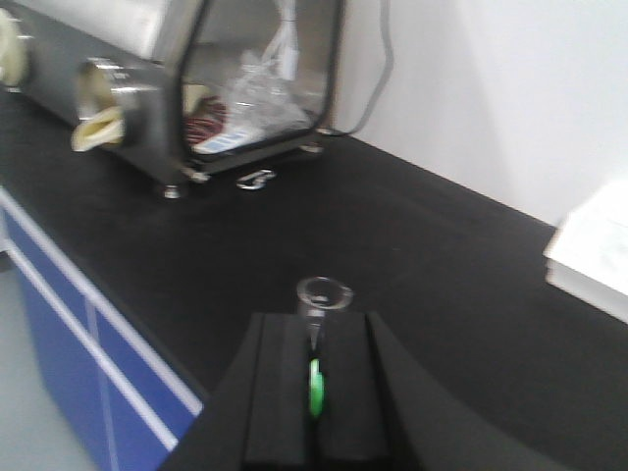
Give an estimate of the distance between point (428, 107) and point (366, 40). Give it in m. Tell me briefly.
Going straight from point (428, 107) to point (366, 40) covers 0.217 meters.

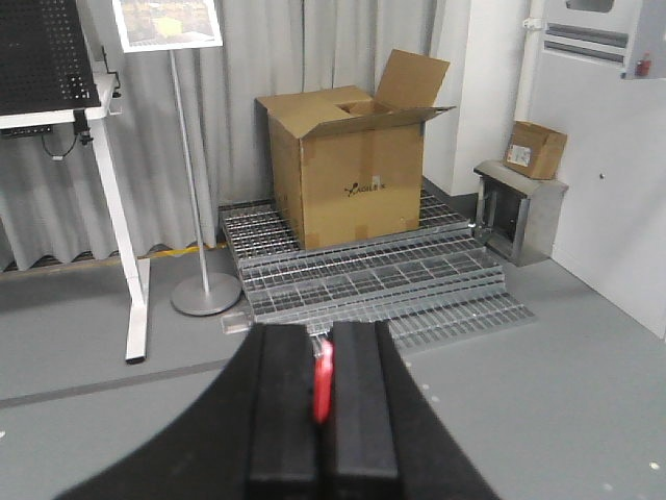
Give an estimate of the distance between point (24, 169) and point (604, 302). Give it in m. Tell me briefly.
Going straight from point (24, 169) to point (604, 302) covers 2.275 meters.

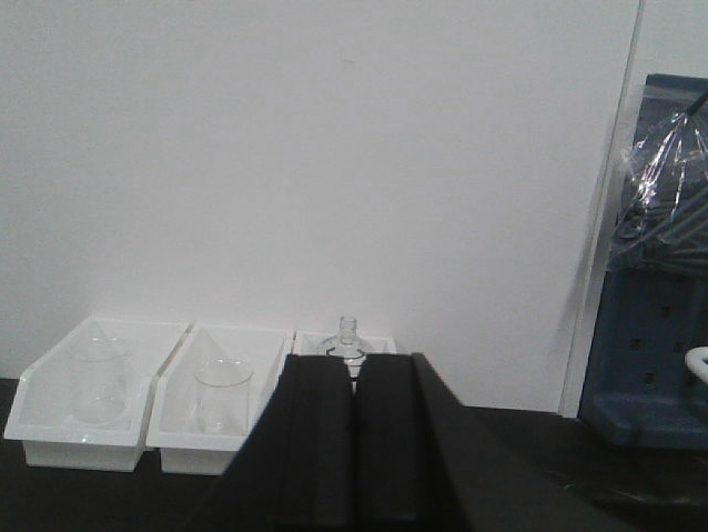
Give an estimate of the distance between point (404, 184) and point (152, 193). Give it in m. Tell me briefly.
Going straight from point (404, 184) to point (152, 193) covers 0.368 meters.

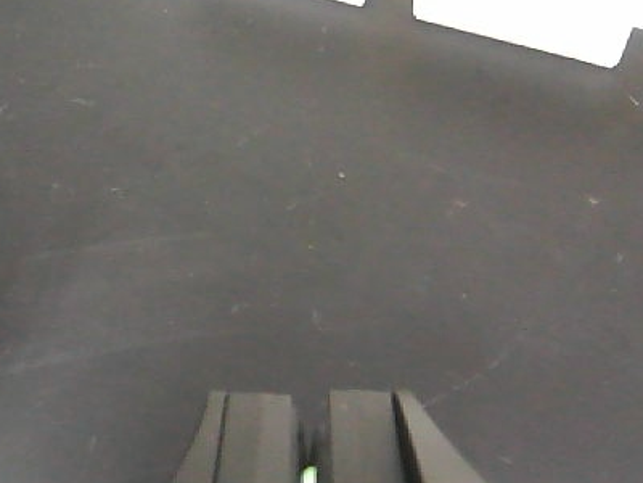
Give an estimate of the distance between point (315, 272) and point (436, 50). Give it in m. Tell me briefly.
Going straight from point (315, 272) to point (436, 50) covers 0.179 meters.

